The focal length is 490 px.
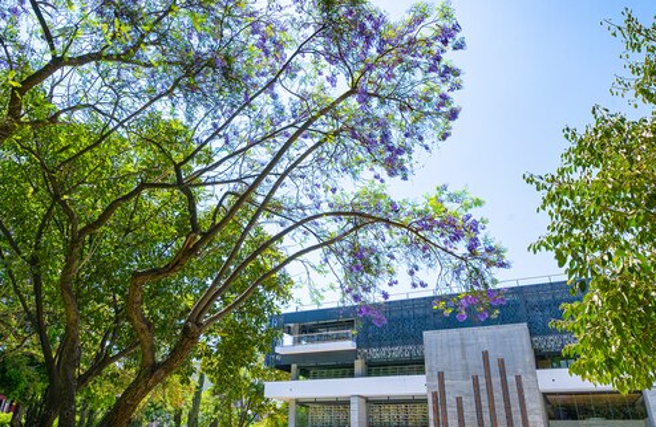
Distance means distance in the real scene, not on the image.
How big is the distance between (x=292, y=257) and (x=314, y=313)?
104 feet

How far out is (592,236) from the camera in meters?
6.04

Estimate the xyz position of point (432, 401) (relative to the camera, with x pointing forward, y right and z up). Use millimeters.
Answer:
(31523, 6744, -12287)

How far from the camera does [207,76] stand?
9.79 metres

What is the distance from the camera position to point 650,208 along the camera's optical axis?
5.53 m

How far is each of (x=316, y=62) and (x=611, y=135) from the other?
5.84m

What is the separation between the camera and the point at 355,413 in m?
34.2

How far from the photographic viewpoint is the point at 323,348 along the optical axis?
127 ft

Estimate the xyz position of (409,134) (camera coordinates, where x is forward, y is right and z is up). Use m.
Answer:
(10.57, 1.73, 1.68)

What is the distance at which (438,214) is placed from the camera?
10.4 metres

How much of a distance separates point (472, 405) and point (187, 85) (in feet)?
92.1

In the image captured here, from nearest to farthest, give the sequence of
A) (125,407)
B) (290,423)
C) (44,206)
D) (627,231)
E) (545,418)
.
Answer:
(627,231), (125,407), (44,206), (545,418), (290,423)

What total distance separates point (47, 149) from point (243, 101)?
405cm

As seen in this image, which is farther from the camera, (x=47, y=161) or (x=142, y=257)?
(x=142, y=257)

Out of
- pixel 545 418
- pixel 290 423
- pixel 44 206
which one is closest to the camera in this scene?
pixel 44 206

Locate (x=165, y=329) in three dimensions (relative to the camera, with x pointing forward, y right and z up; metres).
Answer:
(13.31, -4.56, -3.26)

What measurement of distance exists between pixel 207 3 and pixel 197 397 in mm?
26447

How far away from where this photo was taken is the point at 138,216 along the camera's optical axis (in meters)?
12.5

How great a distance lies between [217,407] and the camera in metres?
41.1

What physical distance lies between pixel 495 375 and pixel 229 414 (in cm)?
2281

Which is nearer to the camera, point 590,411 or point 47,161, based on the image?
point 47,161

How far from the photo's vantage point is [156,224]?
1232 cm

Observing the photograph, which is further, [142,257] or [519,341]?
[519,341]
